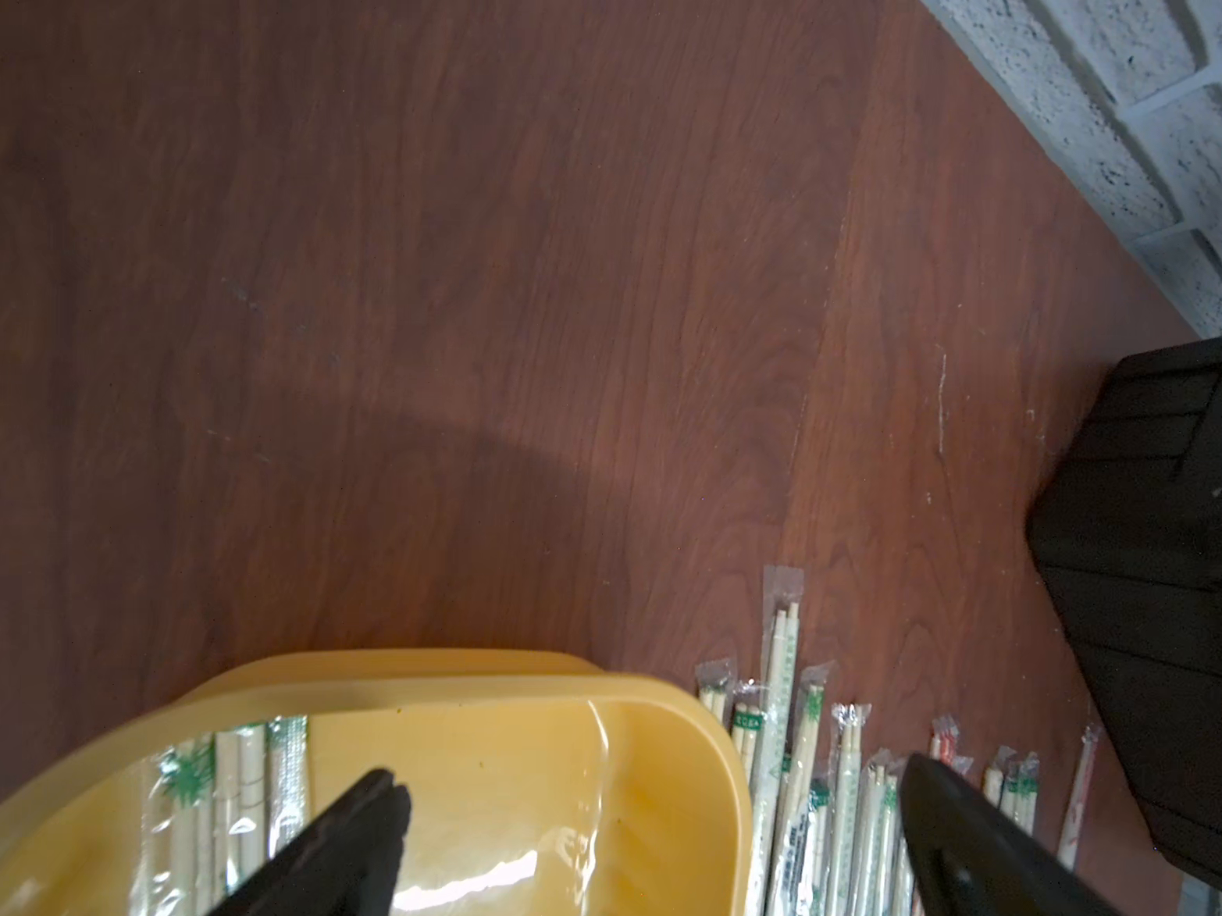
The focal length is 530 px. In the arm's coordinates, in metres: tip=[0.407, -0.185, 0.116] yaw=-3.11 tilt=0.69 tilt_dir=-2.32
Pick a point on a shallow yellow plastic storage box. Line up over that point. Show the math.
Shallow yellow plastic storage box: pixel (570, 772)
Spot straight below the gripper: (584, 695)
Offset right in the image ~ 0.018 m (as if seen from straight overhead; perspective puts the point's pixel left of the landing spot)
Offset up in the image ~ -0.049 m
Image right, in the arm's axes = (cos(yaw), sin(yaw)) = (cos(-3.11), sin(-3.11)) = (-1.000, -0.032)
Image up, in the arm's axes = (-sin(yaw), cos(yaw)) = (0.032, -1.000)
Move = offset right * image right + offset up * image up = 0.018 * (-1.000, -0.032) + (-0.049) * (0.032, -1.000) = (-0.020, 0.048) m
New position = tip + move = (0.407, -0.185) + (-0.020, 0.048) = (0.387, -0.137) m
Length of the move = sqrt((-0.020)**2 + 0.048**2) = 0.052 m
Lined up already (within 0.02 m)? 0.052 >= 0.02, so no
